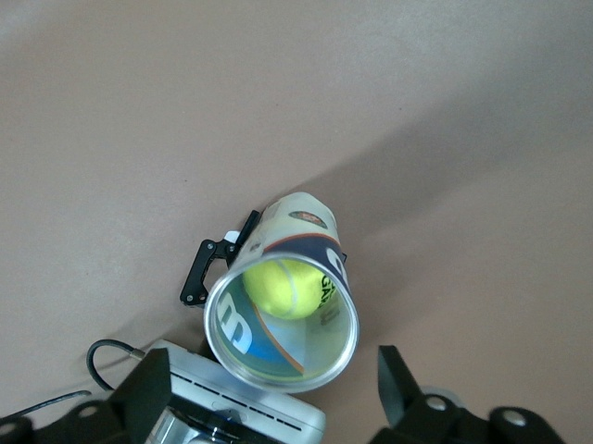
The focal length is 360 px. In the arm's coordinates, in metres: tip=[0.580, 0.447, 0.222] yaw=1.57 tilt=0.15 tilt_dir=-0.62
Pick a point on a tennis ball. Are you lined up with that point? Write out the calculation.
Tennis ball: at (285, 287)
Going straight down, the gripper lands at: (291, 284)
Offset right in the image ≈ -0.004 m
Offset up in the image ≈ -0.002 m
Image right, in the arm's axes = (cos(yaw), sin(yaw)) = (cos(1.57), sin(1.57)) = (0.001, 1.000)
Image up, in the arm's axes = (-sin(yaw), cos(yaw)) = (-1.000, 0.001)
Move = offset right × image right + offset up × image up = -0.004 × (0.001, 1.000) + (-0.002) × (-1.000, 0.001) = (0.002, -0.004) m
New position = tip + move = (0.580, 0.447) + (0.002, -0.004) = (0.582, 0.443) m
Length of the move = √(0.002² + (-0.004)²) = 0.004 m
Lined up (within 0.02 m)? 0.004 < 0.02, so yes
